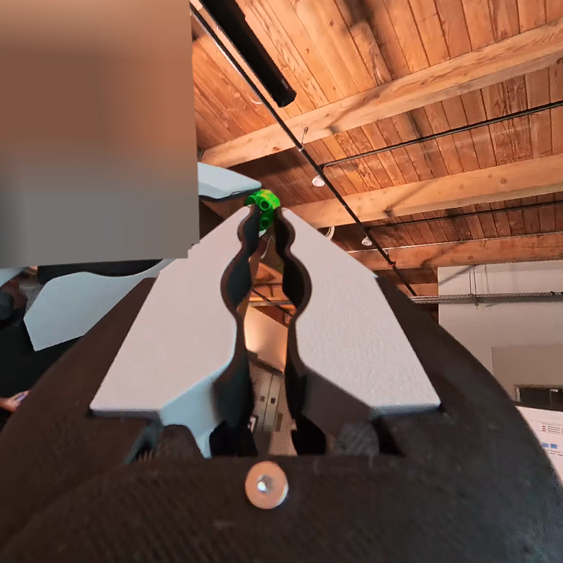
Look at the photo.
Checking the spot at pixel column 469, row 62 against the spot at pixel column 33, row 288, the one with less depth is the spot at pixel column 33, row 288.
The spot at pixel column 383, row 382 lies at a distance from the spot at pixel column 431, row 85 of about 2.8 metres.
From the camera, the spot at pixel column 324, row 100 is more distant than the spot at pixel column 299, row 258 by 2.7 metres.
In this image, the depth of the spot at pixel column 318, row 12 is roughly 2.1 metres.
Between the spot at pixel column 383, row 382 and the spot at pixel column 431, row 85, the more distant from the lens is the spot at pixel column 431, row 85.
